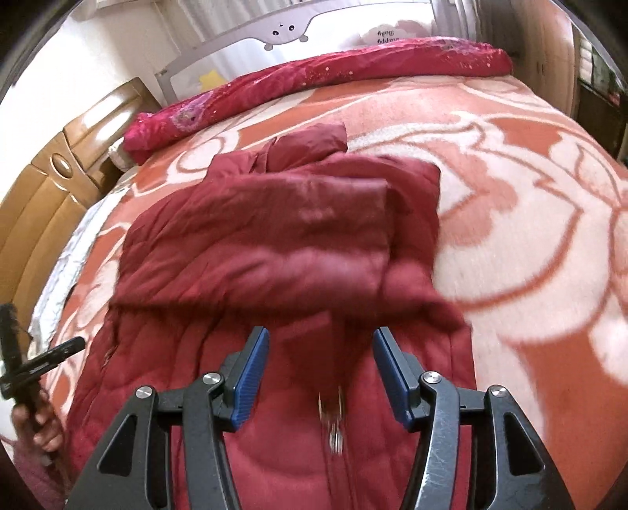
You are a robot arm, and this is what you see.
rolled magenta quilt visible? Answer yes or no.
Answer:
yes
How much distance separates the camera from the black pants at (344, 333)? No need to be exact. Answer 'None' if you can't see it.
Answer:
None
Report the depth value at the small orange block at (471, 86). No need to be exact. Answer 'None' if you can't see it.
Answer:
None
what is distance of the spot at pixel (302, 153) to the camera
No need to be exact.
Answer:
It's about 30 cm away.
